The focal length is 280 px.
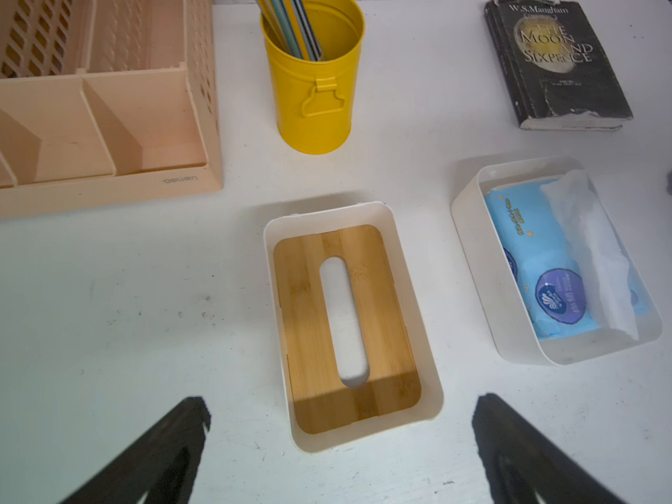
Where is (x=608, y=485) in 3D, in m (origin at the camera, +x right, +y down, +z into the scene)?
(0.248, 0.198, 0.252)

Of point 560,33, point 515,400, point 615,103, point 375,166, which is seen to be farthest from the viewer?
point 560,33

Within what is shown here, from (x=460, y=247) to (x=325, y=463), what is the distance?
240 mm

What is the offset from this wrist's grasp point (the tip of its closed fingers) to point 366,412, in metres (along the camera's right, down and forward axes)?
(0.025, 0.084, 0.157)

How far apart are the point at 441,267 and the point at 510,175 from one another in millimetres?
116

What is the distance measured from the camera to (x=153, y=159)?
0.313 meters

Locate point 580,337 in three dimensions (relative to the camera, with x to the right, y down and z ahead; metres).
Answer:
(0.221, 0.072, 0.250)

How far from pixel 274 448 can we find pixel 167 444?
0.203 meters

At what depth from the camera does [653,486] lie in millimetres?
254

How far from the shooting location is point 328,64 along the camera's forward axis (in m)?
0.233

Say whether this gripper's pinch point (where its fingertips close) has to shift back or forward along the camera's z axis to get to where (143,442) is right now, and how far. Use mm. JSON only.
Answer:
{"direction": "back", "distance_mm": 21}

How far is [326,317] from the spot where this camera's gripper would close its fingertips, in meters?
0.180

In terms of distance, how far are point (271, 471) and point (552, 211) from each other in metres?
0.329

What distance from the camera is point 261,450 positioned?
24.5 centimetres

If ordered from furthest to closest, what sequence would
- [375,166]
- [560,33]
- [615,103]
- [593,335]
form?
[560,33] → [615,103] → [375,166] → [593,335]

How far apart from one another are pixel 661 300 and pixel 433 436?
0.303 meters

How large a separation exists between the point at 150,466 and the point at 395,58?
0.467 metres

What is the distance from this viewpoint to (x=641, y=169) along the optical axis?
1.197 ft

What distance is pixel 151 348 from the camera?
0.264 m

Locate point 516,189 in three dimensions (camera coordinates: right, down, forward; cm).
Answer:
(17.4, -5.7, 26.7)

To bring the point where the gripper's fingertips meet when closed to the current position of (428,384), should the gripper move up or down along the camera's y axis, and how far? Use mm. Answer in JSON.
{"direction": "down", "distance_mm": 57}

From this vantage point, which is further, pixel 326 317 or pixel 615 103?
pixel 615 103

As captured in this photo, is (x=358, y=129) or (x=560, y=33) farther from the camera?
(x=560, y=33)

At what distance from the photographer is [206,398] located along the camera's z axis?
25.4cm

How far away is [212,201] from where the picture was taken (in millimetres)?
312

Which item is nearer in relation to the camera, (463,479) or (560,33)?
(463,479)

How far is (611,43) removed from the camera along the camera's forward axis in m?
0.440
